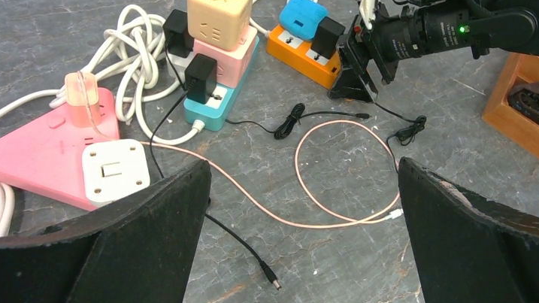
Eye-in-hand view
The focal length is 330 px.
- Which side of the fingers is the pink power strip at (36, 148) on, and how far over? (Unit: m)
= 0.267 left
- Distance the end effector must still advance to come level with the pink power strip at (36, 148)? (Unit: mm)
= 108
